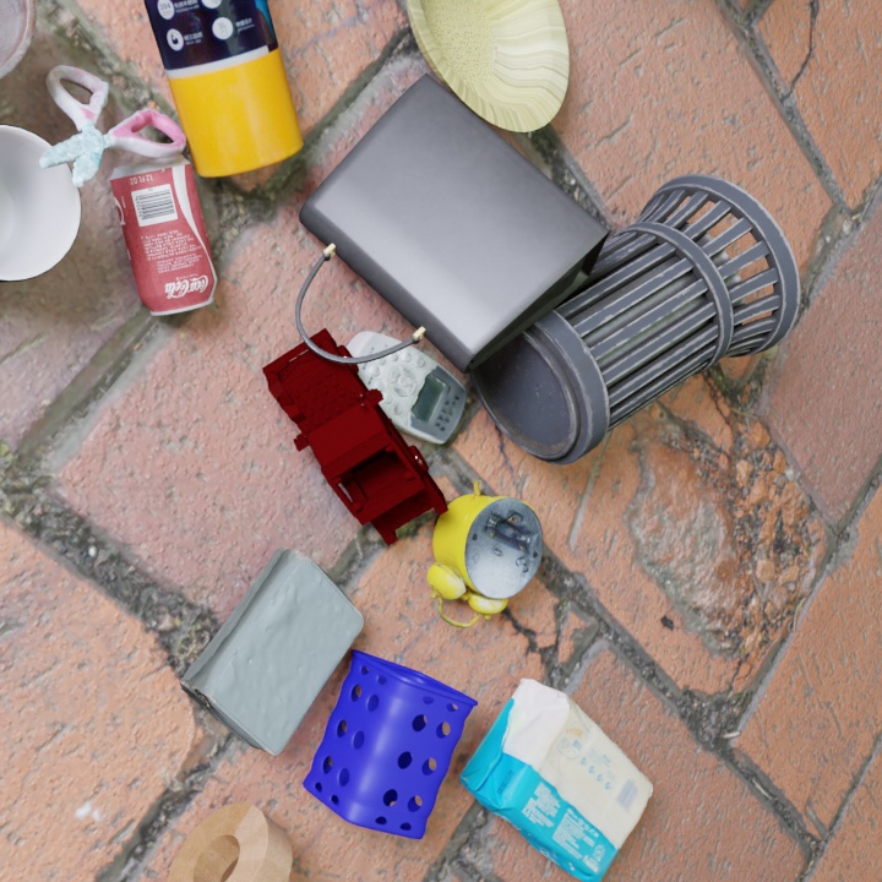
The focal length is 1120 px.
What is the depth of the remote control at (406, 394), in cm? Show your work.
Edge pixels: (354, 336), (457, 432)
Actual size across the line of sight ≈ 10.9 cm
Apparent size = sqrt((457 - 354)^2 + (432 - 336)^2) = 141 px
Distance = focal length * actual size / apparent size = 1120 * 10.9 / 141 = 86.6 cm
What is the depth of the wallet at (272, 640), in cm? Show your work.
Edge pixels: (333, 581), (224, 724)
Actual size across the line of sight ≈ 13.1 cm
Apparent size = sqrt((333 - 224)^2 + (724 - 581)^2) = 180 px
Distance = focal length * actual size / apparent size = 1120 * 13.1 / 180 = 81.5 cm
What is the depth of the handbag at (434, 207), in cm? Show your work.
Edge pixels: (361, 139), (546, 312)
Actual size across the line of sight ≈ 17.9 cm
Apparent size = sqrt((546 - 361)^2 + (312 - 139)^2) = 253 px
Distance = focal length * actual size / apparent size = 1120 * 17.9 / 253 = 79.2 cm
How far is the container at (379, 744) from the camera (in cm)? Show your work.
Edge pixels: (418, 671), (356, 825)
Actual size across the line of sight ≈ 12.9 cm
Apparent size = sqrt((418 - 356)^2 + (825 - 671)^2) = 166 px
Distance = focal length * actual size / apparent size = 1120 * 12.9 / 166 = 87.0 cm
